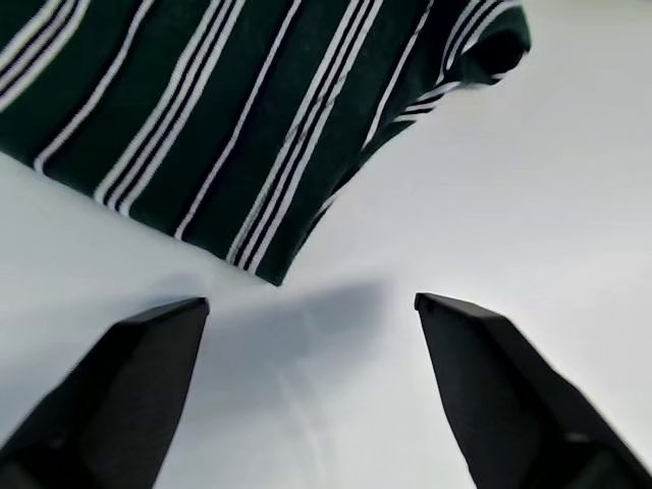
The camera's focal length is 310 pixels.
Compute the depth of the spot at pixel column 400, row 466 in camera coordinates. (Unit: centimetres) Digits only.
12.0
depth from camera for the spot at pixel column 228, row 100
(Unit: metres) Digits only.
0.110
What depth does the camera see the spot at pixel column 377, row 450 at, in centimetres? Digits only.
11.9
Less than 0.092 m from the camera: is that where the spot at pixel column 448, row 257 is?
no
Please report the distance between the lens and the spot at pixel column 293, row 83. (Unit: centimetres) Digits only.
11.4
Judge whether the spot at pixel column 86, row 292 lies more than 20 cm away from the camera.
no
